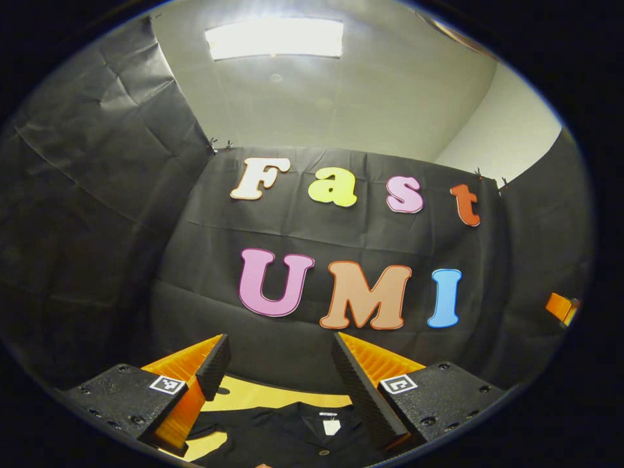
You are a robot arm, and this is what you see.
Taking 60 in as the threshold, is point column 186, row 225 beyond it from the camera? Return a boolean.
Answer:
false
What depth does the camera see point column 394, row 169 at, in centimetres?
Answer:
Close to 91.6 cm.
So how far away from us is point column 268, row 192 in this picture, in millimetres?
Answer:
Close to 972 mm.
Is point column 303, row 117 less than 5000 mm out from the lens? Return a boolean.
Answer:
true
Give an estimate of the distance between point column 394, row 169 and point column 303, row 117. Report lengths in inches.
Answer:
The distance is about 72.0 in.
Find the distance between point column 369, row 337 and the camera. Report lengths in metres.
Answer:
About 0.654 m.
